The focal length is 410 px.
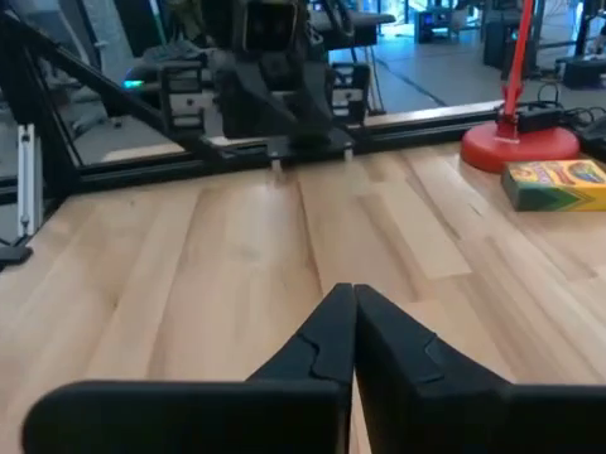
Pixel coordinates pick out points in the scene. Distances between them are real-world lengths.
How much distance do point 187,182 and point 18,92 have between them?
23.4 centimetres

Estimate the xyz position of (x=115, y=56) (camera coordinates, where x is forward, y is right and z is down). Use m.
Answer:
(4.087, -1.844, -1.688)

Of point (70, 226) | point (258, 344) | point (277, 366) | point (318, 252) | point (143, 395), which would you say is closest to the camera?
point (143, 395)

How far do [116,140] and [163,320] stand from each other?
3333 mm

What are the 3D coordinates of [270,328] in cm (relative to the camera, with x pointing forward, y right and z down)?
(32.5, -2.5, 8.1)

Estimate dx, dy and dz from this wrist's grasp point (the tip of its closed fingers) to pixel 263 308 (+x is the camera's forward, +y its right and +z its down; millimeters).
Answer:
(238, -48, 50)

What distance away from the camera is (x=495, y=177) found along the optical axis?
50.8cm

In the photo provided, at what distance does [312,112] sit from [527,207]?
0.873 feet

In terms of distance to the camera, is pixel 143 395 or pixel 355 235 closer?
pixel 143 395

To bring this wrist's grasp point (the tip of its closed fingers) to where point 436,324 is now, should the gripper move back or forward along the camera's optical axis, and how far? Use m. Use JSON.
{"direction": "forward", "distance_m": 0.198}

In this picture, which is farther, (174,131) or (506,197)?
(506,197)

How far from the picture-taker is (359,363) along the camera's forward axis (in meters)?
0.088

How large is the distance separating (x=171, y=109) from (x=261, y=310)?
179mm

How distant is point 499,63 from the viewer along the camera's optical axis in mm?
4213

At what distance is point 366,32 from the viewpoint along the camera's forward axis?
101.7 centimetres

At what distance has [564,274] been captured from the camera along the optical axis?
33.7 cm

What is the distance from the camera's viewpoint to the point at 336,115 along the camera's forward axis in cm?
39.6

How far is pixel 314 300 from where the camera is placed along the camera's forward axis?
13.72 inches

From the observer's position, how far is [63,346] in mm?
338

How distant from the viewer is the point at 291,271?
388mm

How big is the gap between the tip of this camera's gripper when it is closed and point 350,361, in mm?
43

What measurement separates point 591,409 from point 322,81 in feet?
1.093

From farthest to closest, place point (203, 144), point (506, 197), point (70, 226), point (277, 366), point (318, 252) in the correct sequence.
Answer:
1. point (203, 144)
2. point (70, 226)
3. point (506, 197)
4. point (318, 252)
5. point (277, 366)

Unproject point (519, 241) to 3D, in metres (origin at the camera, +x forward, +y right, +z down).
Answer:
(0.384, 0.209, 0.014)

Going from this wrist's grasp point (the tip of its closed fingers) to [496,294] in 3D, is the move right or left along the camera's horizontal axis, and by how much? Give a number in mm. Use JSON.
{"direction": "right", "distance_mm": 144}

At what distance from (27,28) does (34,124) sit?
11.8 cm

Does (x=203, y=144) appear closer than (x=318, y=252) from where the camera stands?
No
